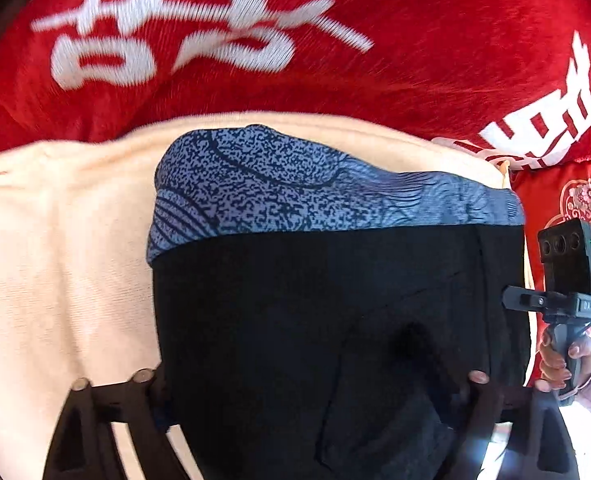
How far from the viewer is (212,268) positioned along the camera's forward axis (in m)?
0.068

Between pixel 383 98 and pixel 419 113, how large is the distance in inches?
1.74

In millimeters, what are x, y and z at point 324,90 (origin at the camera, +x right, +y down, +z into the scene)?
(18, -97, 143)

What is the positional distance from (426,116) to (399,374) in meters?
0.203

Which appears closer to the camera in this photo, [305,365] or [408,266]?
[305,365]

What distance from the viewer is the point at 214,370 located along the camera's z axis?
0.063 meters

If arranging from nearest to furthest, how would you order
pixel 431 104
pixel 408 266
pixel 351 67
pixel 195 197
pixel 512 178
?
pixel 195 197
pixel 408 266
pixel 351 67
pixel 431 104
pixel 512 178

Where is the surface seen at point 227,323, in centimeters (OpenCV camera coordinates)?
(-1.9, 2.3, 6.7)

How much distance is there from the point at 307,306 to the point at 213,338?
0.098ft

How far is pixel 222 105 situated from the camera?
12.9cm

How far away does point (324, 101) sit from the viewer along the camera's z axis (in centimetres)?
15.2

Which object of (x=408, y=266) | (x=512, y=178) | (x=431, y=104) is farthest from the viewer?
(x=512, y=178)

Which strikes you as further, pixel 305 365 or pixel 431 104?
pixel 431 104

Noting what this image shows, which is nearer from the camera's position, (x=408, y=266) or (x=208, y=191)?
(x=208, y=191)

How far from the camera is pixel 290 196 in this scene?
7.8 centimetres

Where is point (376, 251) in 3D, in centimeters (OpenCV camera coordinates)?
(3.0, 0.4, 8.9)

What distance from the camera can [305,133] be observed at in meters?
0.150

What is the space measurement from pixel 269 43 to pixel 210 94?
0.043m

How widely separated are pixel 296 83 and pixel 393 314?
13.6cm

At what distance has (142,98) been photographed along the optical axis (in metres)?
0.103

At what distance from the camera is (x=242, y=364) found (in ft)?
0.215

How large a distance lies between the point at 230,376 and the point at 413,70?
19.0 centimetres

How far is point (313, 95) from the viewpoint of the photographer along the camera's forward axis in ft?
0.475
